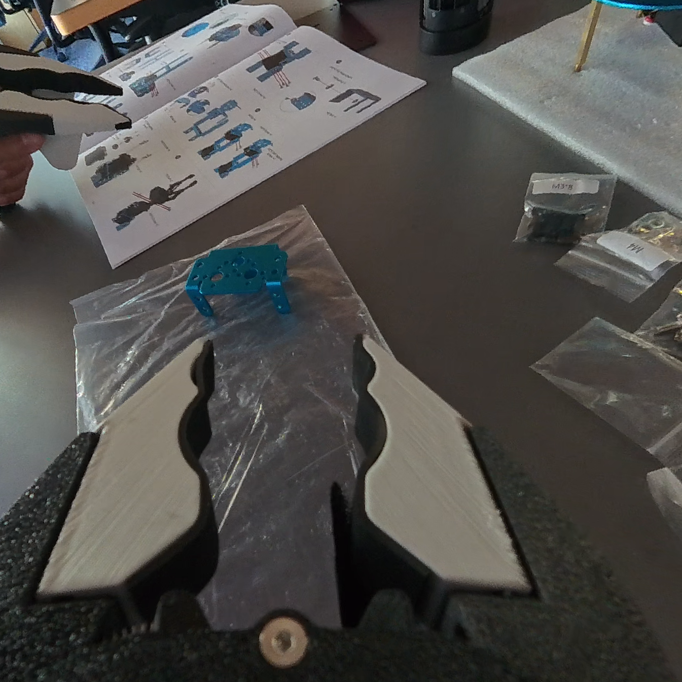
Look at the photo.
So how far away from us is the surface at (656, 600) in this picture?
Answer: I'd estimate 5.4 inches.
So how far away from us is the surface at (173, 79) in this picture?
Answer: I'd estimate 17.7 inches.
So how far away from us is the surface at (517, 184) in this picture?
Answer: I'd estimate 10.6 inches.
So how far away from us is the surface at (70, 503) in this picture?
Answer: I'd estimate 2.6 inches.
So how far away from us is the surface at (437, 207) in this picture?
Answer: I'd estimate 10.6 inches.
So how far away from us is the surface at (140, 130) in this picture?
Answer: I'd estimate 16.0 inches.
